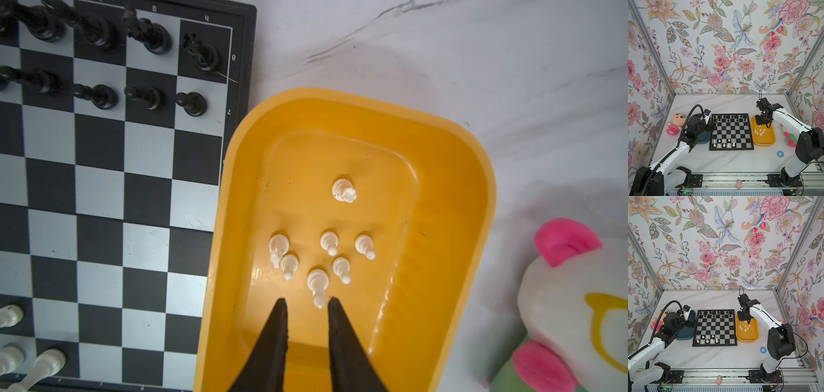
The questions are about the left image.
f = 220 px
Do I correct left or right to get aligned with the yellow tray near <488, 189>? Right
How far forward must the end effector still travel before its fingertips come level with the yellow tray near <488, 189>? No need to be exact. 5cm
